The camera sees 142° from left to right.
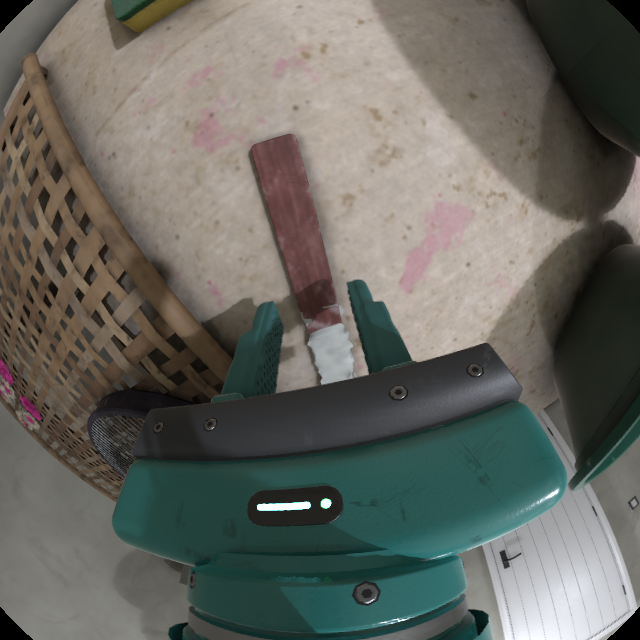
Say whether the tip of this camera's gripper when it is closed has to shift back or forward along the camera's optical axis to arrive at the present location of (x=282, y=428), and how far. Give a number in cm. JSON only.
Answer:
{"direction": "back", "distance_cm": 9.5}

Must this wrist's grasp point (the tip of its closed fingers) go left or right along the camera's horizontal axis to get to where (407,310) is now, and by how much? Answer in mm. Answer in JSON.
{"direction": "right", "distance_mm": 72}

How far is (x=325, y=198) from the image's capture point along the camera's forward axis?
0.500ft

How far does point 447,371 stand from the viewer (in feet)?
0.19

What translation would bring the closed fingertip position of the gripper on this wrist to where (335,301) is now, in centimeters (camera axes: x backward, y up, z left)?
(-3.0, 0.4, -1.5)

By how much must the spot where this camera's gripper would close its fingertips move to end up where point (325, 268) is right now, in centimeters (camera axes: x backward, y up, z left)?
(-1.8, 2.6, -0.7)

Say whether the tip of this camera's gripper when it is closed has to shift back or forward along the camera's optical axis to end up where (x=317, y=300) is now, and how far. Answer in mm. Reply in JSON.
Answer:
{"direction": "forward", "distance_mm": 29}

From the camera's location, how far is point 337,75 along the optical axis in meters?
0.11

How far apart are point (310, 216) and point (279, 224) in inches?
0.79

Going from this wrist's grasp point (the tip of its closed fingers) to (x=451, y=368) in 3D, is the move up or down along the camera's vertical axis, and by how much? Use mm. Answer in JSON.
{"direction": "down", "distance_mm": 21}

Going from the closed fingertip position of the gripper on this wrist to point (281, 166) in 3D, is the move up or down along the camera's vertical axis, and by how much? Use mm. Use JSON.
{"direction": "up", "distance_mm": 84}

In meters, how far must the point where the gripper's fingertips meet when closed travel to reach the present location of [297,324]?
0.05

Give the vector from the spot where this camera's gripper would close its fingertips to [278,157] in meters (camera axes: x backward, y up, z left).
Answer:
(0.019, 0.089, 0.021)

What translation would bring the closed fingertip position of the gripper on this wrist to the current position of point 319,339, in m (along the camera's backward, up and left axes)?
(-0.045, -0.024, -0.003)

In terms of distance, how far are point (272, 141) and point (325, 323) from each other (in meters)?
0.13

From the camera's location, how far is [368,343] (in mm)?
96

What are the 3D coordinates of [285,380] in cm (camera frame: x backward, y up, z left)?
(-22.7, -5.4, 3.1)

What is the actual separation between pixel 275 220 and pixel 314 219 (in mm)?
25

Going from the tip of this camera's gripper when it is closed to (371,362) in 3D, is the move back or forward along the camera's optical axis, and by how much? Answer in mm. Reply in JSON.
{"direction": "back", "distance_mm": 65}

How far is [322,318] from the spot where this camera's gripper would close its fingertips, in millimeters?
38
